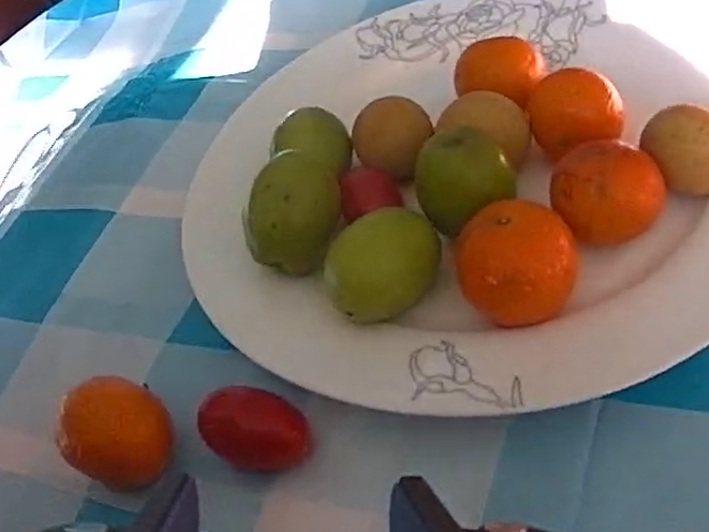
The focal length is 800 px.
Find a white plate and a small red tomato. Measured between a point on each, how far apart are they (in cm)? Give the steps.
White plate: at (652, 298), depth ≈ 18.9 cm
Small red tomato: at (253, 429), depth ≈ 20.0 cm
Difference in the image plane ≈ 10.7 cm
Depth difference = 20.0 - 18.9 = 1.1 cm
Distance = √(difference in the image plane² + depth difference²) = √(10.7² + 1.1²) = 10.8 cm
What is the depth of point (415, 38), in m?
0.304
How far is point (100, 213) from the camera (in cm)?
31.3
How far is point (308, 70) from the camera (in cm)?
30.8
